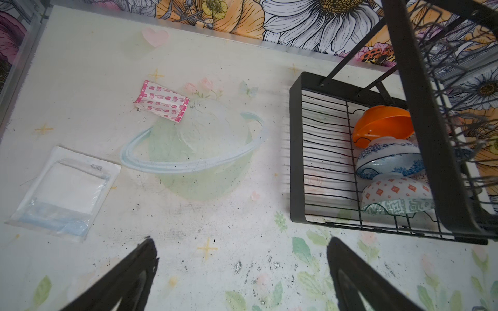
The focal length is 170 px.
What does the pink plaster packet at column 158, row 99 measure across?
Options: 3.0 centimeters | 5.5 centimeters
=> 5.5 centimeters
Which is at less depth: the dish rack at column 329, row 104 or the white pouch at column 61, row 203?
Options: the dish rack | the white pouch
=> the white pouch
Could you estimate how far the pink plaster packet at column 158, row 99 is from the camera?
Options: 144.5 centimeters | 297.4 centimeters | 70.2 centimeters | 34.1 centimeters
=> 34.1 centimeters
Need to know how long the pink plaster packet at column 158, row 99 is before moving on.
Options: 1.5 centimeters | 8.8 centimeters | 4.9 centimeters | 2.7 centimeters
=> 8.8 centimeters
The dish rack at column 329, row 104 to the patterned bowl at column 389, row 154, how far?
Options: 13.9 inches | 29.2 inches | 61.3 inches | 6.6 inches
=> 6.6 inches
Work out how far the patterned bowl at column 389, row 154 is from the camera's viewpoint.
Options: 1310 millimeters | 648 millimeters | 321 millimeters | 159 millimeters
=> 321 millimeters
